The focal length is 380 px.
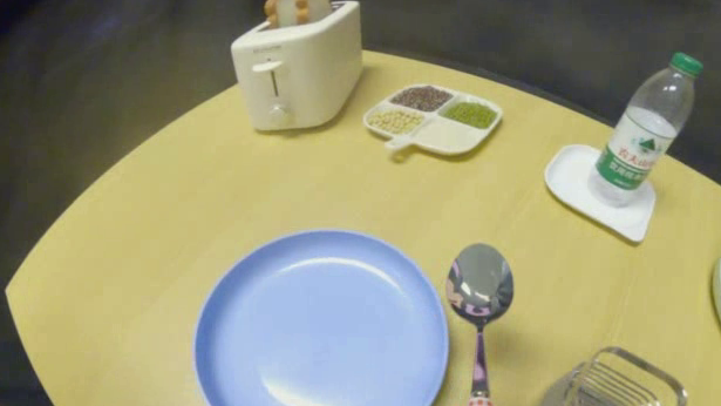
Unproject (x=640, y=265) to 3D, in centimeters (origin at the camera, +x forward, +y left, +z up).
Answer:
(32.0, -29.0, -6.2)

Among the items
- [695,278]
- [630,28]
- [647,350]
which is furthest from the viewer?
[630,28]

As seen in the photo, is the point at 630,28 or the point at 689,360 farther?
the point at 630,28

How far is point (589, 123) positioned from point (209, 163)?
0.561 meters

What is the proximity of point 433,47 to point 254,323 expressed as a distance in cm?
64.0

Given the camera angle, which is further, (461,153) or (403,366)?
(461,153)

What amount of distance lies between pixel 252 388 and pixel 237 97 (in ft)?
1.814

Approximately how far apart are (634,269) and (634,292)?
33 millimetres

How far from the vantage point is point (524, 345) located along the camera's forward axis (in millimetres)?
279

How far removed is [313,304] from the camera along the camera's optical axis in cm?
32.5

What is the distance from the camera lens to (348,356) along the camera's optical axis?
287 mm

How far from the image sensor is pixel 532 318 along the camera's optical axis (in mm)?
297

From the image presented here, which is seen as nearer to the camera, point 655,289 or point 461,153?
point 655,289

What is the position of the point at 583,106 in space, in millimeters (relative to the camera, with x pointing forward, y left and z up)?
(576, -360, 218)

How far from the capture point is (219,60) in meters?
0.844

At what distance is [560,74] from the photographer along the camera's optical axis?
0.571 metres

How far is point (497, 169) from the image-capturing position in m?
0.440

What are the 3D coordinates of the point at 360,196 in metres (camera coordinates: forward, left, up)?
(0.429, 0.000, 0.008)

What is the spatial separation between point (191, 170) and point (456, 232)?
1.249 feet

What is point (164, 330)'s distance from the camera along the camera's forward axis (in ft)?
1.105

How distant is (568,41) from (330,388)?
646mm

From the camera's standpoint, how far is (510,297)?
0.617 ft

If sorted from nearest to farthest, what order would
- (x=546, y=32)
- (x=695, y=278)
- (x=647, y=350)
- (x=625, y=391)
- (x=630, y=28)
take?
1. (x=625, y=391)
2. (x=647, y=350)
3. (x=695, y=278)
4. (x=630, y=28)
5. (x=546, y=32)
